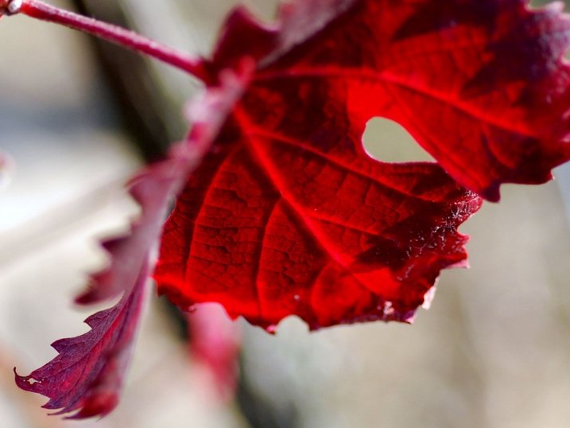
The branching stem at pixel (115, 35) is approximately 0.2 centimeters in width.
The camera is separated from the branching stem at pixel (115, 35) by 12.9 centimeters.
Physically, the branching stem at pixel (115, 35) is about 2.7 centimeters in length.
